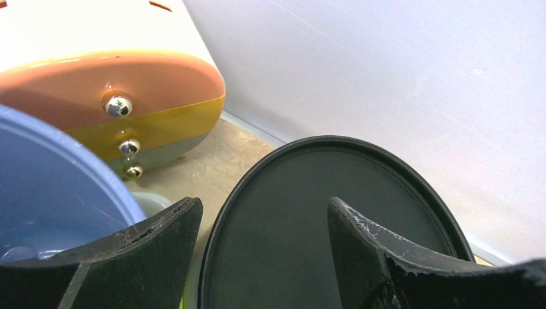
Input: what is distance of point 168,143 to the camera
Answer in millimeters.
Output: About 343 millimeters
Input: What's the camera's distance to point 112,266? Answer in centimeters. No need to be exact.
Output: About 7 centimeters
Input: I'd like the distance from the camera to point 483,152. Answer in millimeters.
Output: About 393 millimeters
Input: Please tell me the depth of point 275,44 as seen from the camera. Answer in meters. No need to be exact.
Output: About 0.37 meters
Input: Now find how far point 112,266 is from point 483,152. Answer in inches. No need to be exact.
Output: About 18 inches
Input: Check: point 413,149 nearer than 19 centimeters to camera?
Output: No
